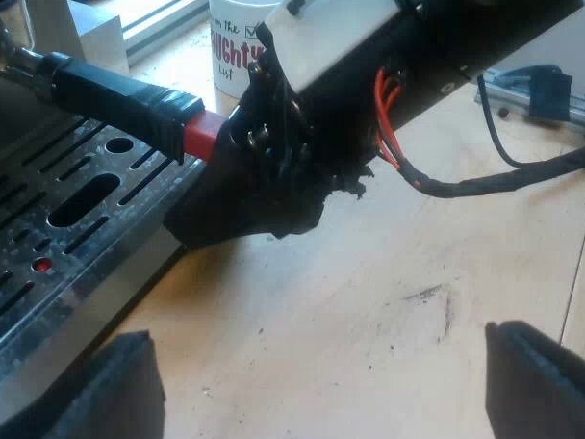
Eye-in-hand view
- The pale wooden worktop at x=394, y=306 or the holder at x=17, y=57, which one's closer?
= holder
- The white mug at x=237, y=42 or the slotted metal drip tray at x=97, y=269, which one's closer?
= slotted metal drip tray
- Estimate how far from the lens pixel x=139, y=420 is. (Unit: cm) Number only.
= 11
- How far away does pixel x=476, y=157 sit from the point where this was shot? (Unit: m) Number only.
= 0.53
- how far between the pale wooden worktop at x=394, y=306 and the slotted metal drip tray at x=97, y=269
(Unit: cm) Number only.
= 20
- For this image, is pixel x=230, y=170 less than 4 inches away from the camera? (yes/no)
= No.
